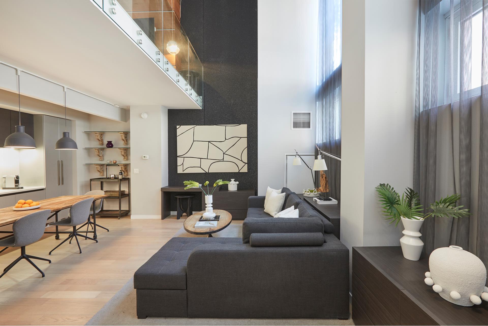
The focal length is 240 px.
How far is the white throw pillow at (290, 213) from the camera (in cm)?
279.7
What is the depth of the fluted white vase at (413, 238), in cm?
171.2
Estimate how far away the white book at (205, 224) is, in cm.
346.7
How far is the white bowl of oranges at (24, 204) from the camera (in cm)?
335.7
